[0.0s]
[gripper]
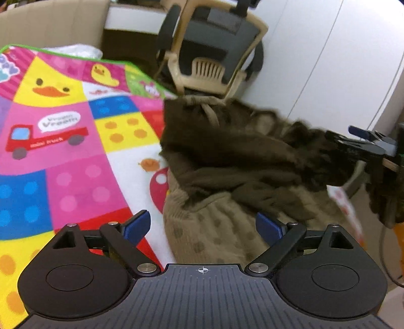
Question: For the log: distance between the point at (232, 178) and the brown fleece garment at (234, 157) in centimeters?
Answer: That's roughly 2.7 cm.

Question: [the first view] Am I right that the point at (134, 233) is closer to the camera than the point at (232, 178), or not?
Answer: Yes.

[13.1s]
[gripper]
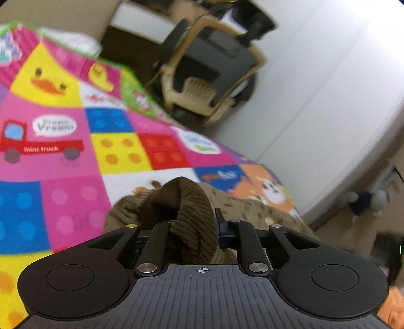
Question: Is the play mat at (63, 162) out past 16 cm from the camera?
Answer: Yes.

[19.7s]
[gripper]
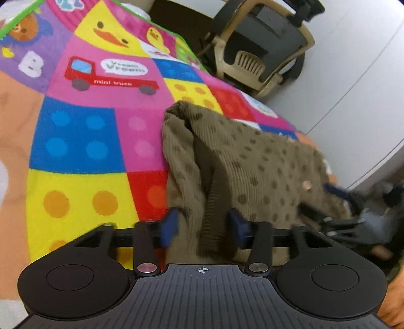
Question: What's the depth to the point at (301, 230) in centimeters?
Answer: Depth: 8.2 cm.

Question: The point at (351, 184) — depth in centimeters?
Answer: Around 64.5 cm.

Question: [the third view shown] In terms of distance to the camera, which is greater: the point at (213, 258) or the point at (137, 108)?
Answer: The point at (137, 108).

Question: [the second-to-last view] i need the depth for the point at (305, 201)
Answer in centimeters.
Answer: 75.7 cm, roughly.

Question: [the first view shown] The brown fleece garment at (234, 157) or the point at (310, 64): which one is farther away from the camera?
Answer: I'd go with the point at (310, 64).

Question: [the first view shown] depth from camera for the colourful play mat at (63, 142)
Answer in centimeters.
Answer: 23.4 cm.

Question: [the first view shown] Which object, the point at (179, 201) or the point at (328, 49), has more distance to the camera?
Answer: Farther: the point at (328, 49)

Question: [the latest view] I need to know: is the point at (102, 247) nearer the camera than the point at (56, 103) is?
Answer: Yes.

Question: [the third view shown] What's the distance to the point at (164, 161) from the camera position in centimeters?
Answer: It's about 19.8 cm away.

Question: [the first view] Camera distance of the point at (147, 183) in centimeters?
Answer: It's roughly 23.8 cm from the lens.

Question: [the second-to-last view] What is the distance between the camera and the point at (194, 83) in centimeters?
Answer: I'd estimate 95.3 cm.

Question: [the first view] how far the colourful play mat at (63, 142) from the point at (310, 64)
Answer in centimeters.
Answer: roughly 97.4 cm

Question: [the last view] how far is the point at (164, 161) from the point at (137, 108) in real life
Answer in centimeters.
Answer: roughly 8.7 cm

